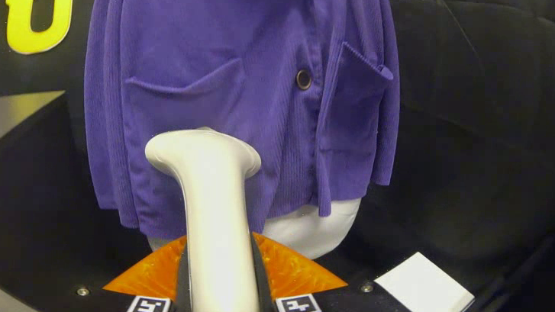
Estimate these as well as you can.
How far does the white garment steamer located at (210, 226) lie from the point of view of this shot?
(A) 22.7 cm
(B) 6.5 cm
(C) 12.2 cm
(C) 12.2 cm
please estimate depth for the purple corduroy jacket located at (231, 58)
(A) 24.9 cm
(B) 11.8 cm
(A) 24.9 cm
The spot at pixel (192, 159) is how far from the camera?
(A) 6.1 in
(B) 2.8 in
(A) 6.1 in
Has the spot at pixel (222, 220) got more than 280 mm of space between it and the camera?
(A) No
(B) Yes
(A) No
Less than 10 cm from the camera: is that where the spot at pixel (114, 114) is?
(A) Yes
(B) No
(B) No
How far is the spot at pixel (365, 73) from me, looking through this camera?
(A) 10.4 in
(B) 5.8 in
(A) 10.4 in
